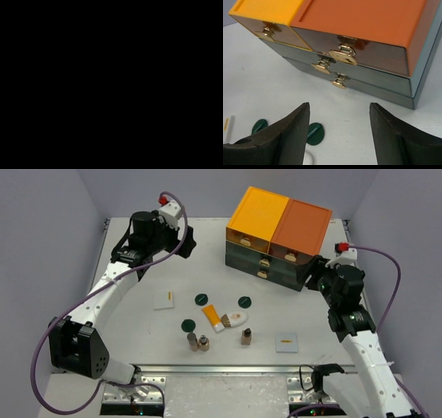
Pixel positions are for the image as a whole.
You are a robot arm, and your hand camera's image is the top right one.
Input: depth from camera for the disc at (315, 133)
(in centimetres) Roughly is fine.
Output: Approximately 42 cm
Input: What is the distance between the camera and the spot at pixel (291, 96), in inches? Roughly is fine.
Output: Approximately 20 in
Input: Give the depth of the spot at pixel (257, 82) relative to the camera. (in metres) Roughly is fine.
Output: Approximately 0.58 m
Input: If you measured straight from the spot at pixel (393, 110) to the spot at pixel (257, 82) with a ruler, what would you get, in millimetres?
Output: Approximately 425 mm
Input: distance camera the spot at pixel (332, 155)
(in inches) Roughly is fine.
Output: Approximately 15 in
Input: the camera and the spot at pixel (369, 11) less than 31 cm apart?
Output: Yes
